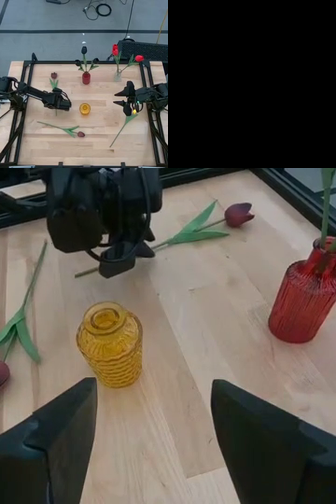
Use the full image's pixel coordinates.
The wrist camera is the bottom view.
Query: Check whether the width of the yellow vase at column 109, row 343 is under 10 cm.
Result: yes
